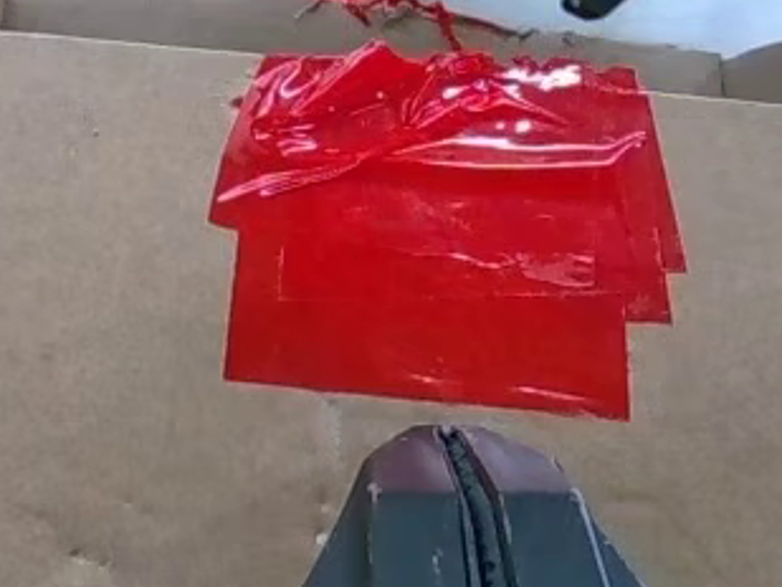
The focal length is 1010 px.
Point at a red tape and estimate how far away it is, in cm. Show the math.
Position in the image: (459, 228)
Edges: (214, 203), (683, 248)
Apparent span = √((683 − 214)² + (248 − 203)²) = 471 px
Real span ≈ 5.7 cm
Depth = focal length × real span ÷ apparent span = 1010 × 5.7 ÷ 471 = 12.2 cm
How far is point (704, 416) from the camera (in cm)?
11.4
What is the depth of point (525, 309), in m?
0.119
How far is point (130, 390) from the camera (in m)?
0.107
